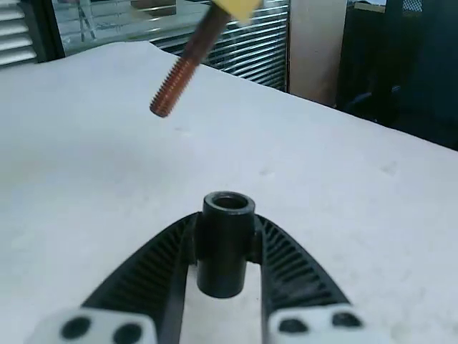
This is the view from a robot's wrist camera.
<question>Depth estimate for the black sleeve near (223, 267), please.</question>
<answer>0.125 m</answer>
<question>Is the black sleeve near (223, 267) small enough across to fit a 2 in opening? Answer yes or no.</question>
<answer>yes</answer>
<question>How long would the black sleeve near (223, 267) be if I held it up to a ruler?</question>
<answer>0.043 m</answer>
